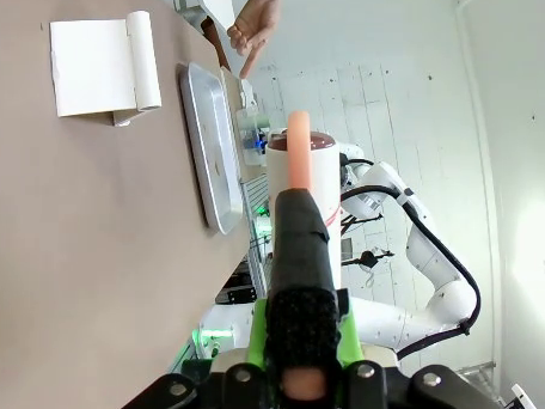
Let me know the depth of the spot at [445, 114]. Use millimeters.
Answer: Estimated at 3619 mm.
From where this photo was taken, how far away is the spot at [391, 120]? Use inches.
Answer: The spot at [391, 120] sits about 146.3 in away.
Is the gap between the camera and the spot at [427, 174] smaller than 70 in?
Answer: Nope
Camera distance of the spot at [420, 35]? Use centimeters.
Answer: Close to 353.7 cm.
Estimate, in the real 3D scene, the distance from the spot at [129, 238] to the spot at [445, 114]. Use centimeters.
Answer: Straight line: 364.5 cm.
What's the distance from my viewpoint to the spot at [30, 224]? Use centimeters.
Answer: About 33.0 cm from the camera.
